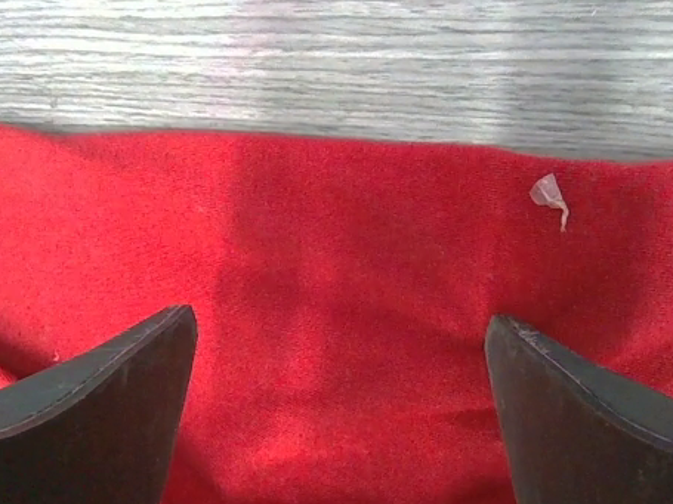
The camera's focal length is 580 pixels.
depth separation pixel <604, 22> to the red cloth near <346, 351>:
0.029 m.
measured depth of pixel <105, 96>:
0.179 m.
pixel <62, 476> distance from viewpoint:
0.084 m.
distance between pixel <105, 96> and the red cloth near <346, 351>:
0.107 m.
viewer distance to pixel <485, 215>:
0.145 m.
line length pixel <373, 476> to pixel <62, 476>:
0.103 m.
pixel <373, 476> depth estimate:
0.167 m.
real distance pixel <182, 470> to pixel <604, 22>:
0.170 m.
